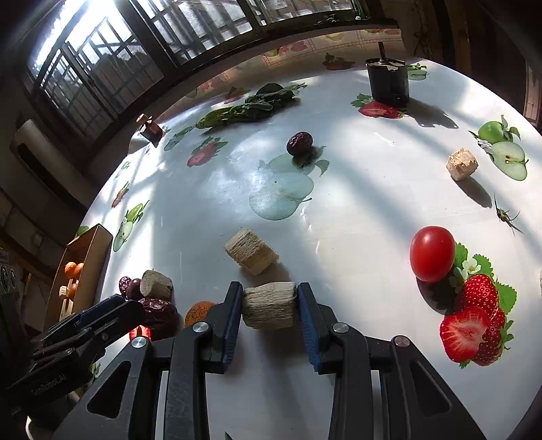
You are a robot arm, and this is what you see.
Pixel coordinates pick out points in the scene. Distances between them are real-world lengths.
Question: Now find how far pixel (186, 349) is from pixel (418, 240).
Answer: approx 12.2 centimeters

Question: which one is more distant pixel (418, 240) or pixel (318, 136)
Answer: Farther: pixel (318, 136)

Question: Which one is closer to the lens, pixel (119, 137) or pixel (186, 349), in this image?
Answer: Pixel (186, 349), I think.

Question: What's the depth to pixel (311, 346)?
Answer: Looks like 7.7 centimeters.

